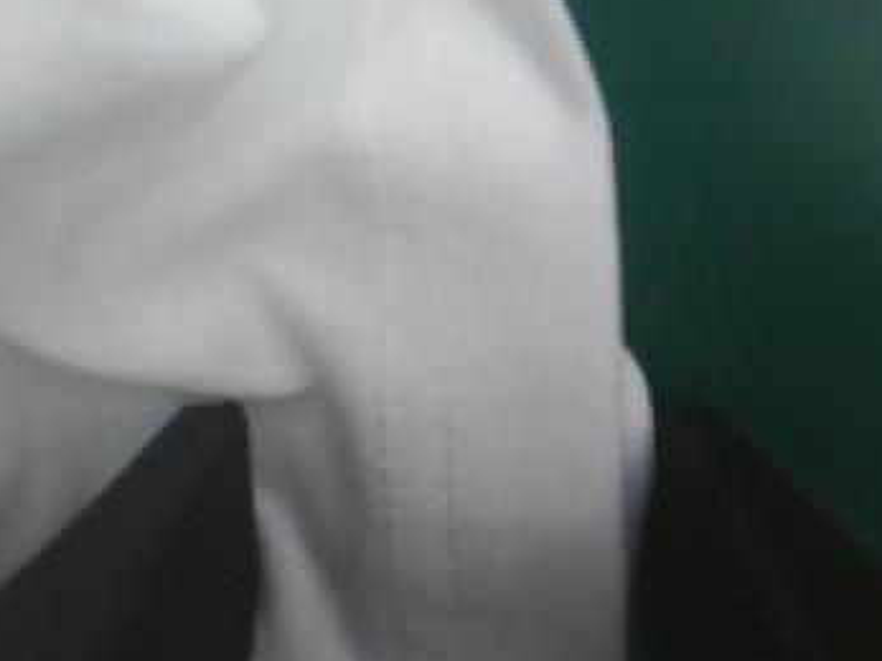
| TCP correction for the stitched sleeve hem @ x=428, y=377 | 1 millimetre to the left, 13 millimetres up |
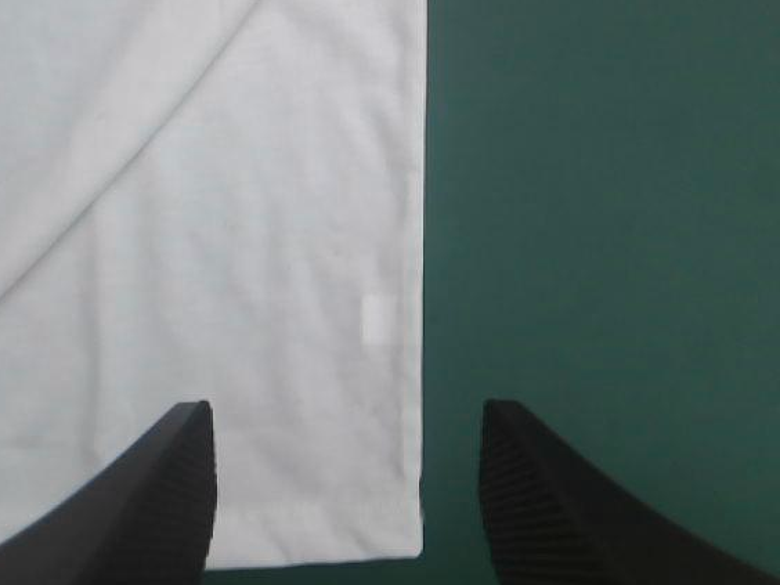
| TCP correction for the shirt @ x=172, y=177 | 65 millimetres to the left, 13 millimetres up |
